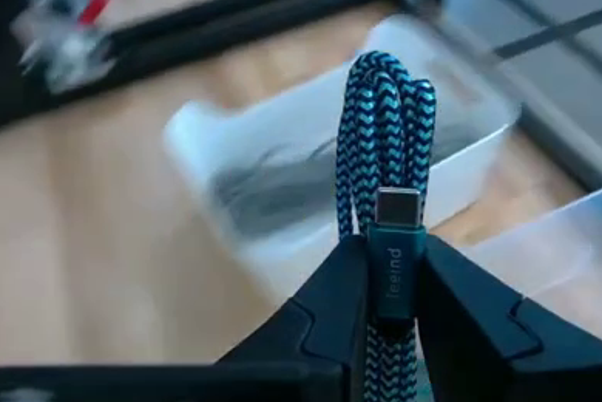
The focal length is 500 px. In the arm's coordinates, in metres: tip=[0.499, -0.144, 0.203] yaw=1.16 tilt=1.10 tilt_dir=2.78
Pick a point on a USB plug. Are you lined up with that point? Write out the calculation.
USB plug: pixel (395, 212)
Where the gripper would land, going straight down: (401, 262)
Gap right in the picture ≈ -0.001 m
Gap up in the picture ≈ 0.000 m
Picture right, in the arm's axes = (cos(yaw), sin(yaw)) = (cos(1.16), sin(1.16)) = (0.399, 0.917)
Picture up, in the arm's axes = (-sin(yaw), cos(yaw)) = (-0.917, 0.399)
Move = gap right * picture right + gap up * picture up = -0.001 * (0.399, 0.917) + 0.000 * (-0.917, 0.399) = (0.000, -0.001) m
Target = tip + move = (0.499, -0.144) + (0.000, -0.001) = (0.499, -0.145) m
Distance to move = sqrt(0.000^2 + (-0.001)^2) = 0.001 m
Lined up (within 0.02 m)? 0.001 < 0.02, so yes
